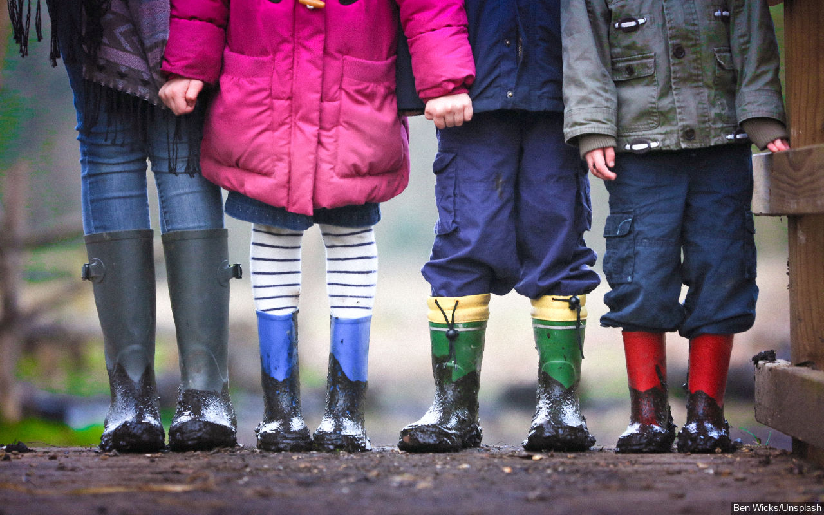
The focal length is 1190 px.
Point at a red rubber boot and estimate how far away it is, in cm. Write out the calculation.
Position in the image: (647, 394)
Edges: (644, 332), (649, 452)
Span in pixels = √((649 − 644)² + (452 − 332)²) = 120 px
True span ≈ 19.3 cm
Distance from the camera = focal length × true span / span in pixels = 1190 × 19.3 / 120 = 191.4 cm
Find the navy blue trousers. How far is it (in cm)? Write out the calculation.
Position in the image: (682, 241)
Edges: (676, 329), (688, 150)
Span in pixels = √((688 − 676)² + (329 − 150)²) = 179 px
True span ≈ 28.7 cm
Distance from the camera = focal length × true span / span in pixels = 1190 × 28.7 / 179 = 190.8 cm
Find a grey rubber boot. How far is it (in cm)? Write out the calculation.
Position in the image: (202, 338)
Edges: (199, 231), (205, 448)
Span in pixels = √((205 − 199)² + (448 − 231)²) = 217 px
True span ≈ 35.9 cm
Distance from the camera = focal length × true span / span in pixels = 1190 × 35.9 / 217 = 196.9 cm
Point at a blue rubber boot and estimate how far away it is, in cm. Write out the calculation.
Position in the image: (281, 386)
Edges: (276, 315), (284, 450)
Span in pixels = √((284 − 276)² + (450 − 315)²) = 135 px
True span ≈ 22.4 cm
Distance from the camera = focal length × true span / span in pixels = 1190 × 22.4 / 135 = 197.5 cm
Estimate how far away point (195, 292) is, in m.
1.963
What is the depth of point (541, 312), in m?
1.967
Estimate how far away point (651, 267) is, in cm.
190.5
